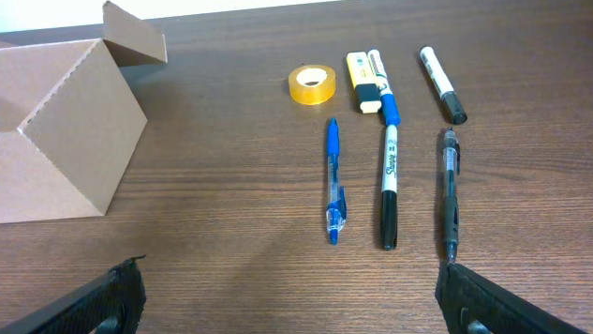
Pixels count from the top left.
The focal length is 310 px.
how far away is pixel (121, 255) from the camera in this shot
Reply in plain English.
The depth is 24.1 cm.
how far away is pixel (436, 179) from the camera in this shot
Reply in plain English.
The depth is 26.8 cm.
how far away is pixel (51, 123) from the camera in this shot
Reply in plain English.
The depth is 21.7 cm.
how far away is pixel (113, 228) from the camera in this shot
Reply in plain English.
The depth is 25.9 cm.
